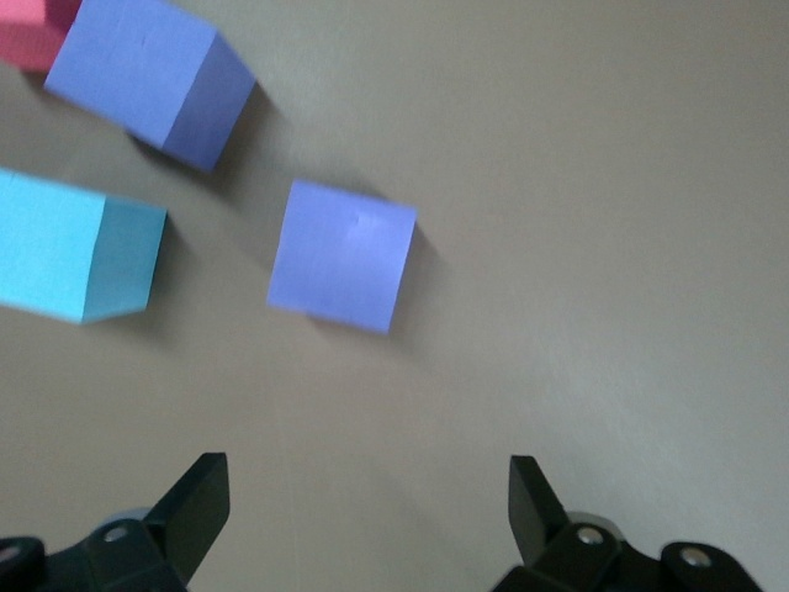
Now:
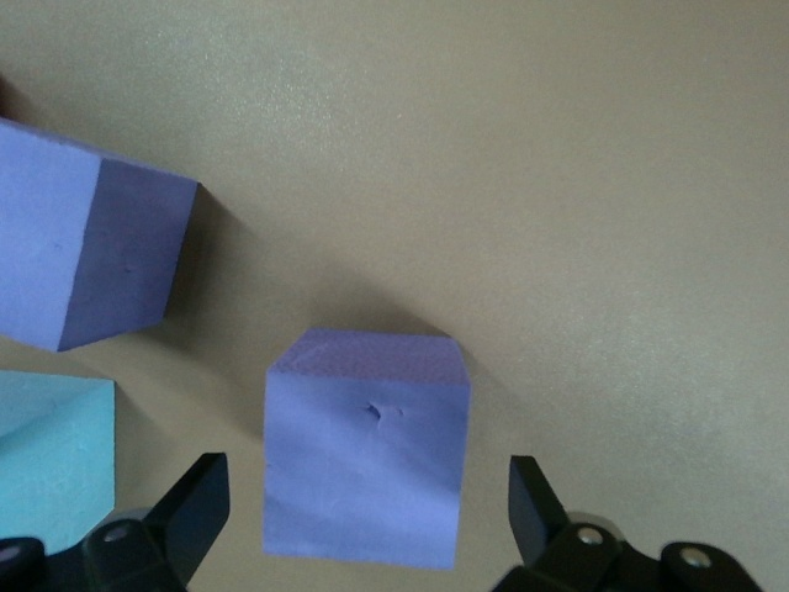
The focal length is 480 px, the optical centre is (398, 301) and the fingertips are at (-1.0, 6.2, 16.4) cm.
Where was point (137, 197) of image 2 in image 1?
[225, 69]
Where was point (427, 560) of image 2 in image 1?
[373, 321]
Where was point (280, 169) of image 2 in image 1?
[315, 80]
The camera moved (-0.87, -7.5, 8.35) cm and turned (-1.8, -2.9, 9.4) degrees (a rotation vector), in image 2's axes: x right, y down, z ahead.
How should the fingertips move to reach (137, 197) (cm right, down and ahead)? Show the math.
In image 1: (225, 69)
Lens distortion: small
With the camera's turn undone = (225, 69) rotated by (1.8, 2.9, -9.4) degrees = (213, 84)
Parallax in y = 84 − 197 = -113 px
Pixels from centre = 84 − 301 = -217 px
Depth = (focal length × move down − pixels from centre × move ahead) ÷ parallax = (480 × (-7.5) − (-217) × 8.35) ÷ (-113) = (-3600 − (-1811.95)) ÷ (-113) = -1788.05 ÷ (-113) = 15.8 cm
Right of the camera = (x − centre x) × depth ÷ focal length = (137 − 398) × 15.8 ÷ 480 = -8.6 cm
Down from the camera = (y − centre y) × depth ÷ focal length = (197 − 301) × 15.8 ÷ 480 = -3.4 cm
From the fingertips = (right, down, depth) − fingertips = (-8.6, -3.4, 15.8) − (-1.0, 6.2, 16.4) = (-7.6, -9.6, -0.6) cm
Is that point where the fingertips would close? no
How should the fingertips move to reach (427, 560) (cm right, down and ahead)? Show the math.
In image 1: (373, 321)
Lens distortion: small
With the camera's turn undone = (373, 321) rotated by (1.8, 2.9, -9.4) degrees = (400, 308)
Parallax in y = 308 − 560 = -252 px
Pixels from centre = 308 − 301 = 7 px
Depth = (focal length × move down − pixels from centre × move ahead) ÷ parallax = (480 × (-7.5) − 7 × 8.35) ÷ (-252) = (-3600 − 58.45) ÷ (-252) = -3658.45 ÷ (-252) = 14.5 cm
Right of the camera = (x − centre x) × depth ÷ focal length = (427 − 398) × 14.5 ÷ 480 = 0.9 cm
Down from the camera = (y − centre y) × depth ÷ focal length = (560 − 301) × 14.5 ÷ 480 = 7.8 cm
From the fingertips = (right, down, depth) − fingertips = (0.9, 7.8, 14.5) − (-1.0, 6.2, 16.4) = (1.9, 1.6, -1.9) cm
Is that point where the fingertips would close? maybe
